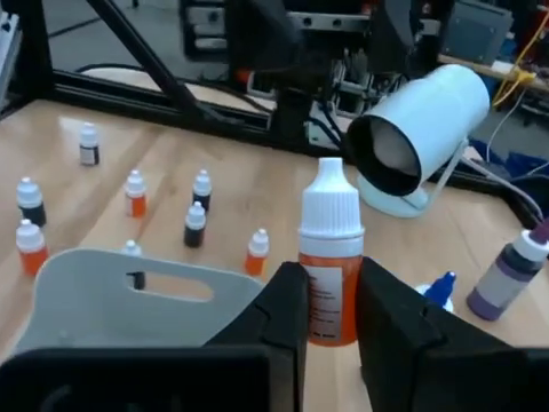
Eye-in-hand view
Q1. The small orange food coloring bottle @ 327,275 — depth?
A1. about 9.3 cm

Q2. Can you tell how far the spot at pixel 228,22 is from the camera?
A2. about 21.7 cm

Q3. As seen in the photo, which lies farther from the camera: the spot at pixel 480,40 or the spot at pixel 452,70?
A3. the spot at pixel 480,40

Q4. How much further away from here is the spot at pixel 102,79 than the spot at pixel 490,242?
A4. about 11.1 cm

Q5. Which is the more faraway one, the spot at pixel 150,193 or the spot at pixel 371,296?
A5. the spot at pixel 150,193

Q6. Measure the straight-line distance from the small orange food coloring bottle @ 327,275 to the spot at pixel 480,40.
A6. about 206.2 cm

